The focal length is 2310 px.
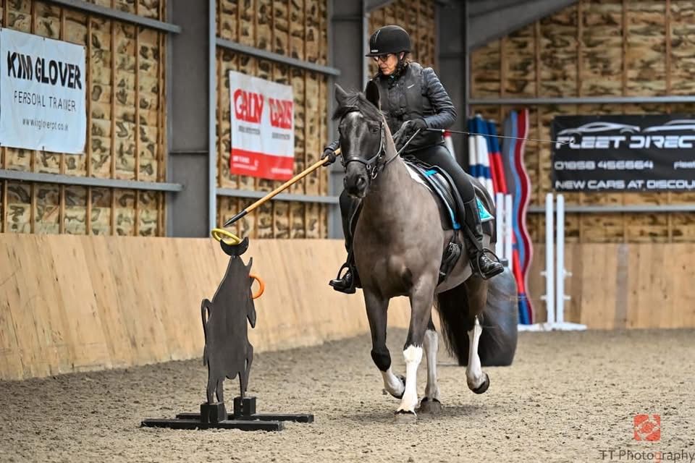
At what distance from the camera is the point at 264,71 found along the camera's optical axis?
2814cm

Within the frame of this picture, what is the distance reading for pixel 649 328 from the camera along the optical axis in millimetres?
34531

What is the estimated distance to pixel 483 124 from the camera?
36.5 m

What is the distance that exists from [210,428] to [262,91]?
14796 mm

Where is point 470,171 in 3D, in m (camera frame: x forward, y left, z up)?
(35.53, -1.90, 0.93)

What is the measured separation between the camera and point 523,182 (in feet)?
120

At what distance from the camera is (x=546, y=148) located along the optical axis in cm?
3691

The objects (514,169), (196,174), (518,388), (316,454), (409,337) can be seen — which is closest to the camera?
(316,454)

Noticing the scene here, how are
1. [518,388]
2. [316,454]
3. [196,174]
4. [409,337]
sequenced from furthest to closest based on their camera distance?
[196,174], [518,388], [409,337], [316,454]

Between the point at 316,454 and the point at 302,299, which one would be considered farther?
the point at 302,299

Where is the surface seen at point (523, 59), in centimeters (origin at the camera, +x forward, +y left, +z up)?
(3762, -288, 281)

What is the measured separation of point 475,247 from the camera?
600 inches

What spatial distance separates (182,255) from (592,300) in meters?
14.7

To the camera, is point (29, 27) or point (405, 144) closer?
point (405, 144)

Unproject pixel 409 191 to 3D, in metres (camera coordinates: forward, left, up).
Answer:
(13.83, -0.37, 0.24)

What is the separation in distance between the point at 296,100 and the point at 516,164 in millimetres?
7698

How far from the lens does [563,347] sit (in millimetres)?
27547

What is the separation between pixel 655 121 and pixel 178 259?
640 inches

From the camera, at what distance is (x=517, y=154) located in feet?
120

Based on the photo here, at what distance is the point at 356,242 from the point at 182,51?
420 inches

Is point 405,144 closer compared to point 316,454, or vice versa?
point 316,454

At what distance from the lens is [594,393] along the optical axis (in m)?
17.2

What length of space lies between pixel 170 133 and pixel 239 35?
277cm
